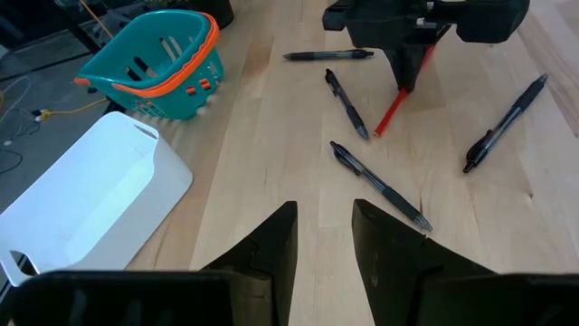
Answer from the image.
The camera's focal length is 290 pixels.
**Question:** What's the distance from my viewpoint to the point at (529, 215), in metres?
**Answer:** Depth: 0.24 m.

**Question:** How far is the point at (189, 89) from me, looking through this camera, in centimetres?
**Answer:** I'd say 43 cm.

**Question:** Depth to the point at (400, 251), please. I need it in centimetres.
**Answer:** Looks like 7 cm.

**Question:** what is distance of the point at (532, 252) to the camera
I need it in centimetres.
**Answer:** 22 cm, roughly.

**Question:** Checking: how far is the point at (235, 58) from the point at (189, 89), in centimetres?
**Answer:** Around 13 cm, point to point.

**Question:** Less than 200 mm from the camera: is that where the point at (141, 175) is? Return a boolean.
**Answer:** false

